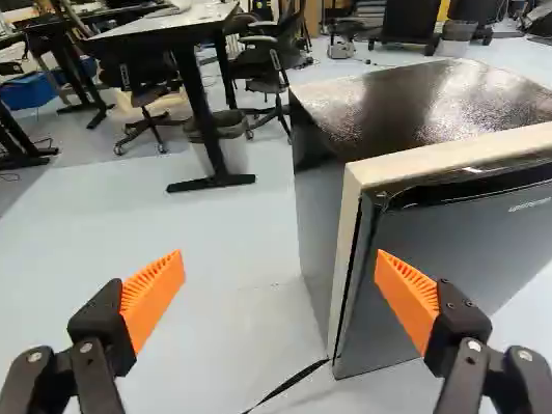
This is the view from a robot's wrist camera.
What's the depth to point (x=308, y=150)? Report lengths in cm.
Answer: 50.5
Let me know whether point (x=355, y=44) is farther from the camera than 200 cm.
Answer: yes
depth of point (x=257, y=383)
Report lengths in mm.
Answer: 808
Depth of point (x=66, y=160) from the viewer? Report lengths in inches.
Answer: 82.0
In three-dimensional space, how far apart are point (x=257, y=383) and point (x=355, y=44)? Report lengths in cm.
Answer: 486.5
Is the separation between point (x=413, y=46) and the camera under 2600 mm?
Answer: no
